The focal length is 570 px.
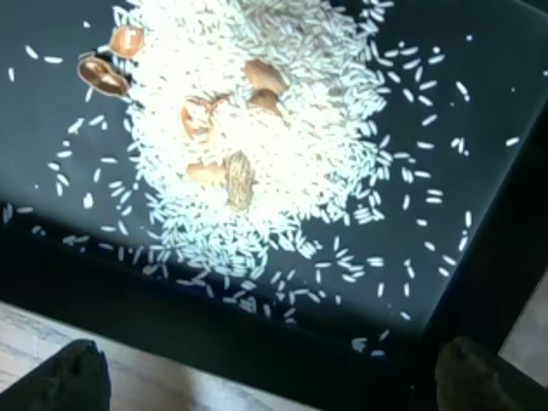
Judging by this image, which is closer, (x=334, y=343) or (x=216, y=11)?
(x=216, y=11)

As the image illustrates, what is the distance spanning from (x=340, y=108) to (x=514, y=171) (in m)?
0.081

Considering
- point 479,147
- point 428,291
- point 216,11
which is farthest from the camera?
point 428,291

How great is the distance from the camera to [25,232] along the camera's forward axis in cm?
23.8

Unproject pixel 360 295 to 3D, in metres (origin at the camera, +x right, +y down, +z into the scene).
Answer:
(0.039, 0.040, 0.256)

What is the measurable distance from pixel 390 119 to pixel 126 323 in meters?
0.134

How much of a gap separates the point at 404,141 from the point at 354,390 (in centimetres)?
10.8

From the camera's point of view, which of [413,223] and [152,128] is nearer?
[152,128]

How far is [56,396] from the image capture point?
0.084 metres

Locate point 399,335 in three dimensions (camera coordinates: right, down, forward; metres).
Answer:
(0.057, 0.059, 0.264)

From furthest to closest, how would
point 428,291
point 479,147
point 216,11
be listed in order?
point 428,291, point 479,147, point 216,11

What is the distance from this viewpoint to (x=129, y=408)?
272 millimetres

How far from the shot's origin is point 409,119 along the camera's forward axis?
0.760 ft

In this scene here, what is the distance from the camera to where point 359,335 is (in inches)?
10.35

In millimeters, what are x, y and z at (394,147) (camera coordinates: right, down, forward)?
(50, -24, 235)

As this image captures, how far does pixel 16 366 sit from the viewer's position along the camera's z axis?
0.857ft

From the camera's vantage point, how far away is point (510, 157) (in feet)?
0.788

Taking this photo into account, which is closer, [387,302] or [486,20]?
[486,20]

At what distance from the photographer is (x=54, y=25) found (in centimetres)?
21.2

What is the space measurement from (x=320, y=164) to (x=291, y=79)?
3.7cm

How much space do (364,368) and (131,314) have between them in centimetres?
10.8

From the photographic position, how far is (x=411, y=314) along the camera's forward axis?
261 millimetres

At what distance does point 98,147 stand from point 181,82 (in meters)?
0.044
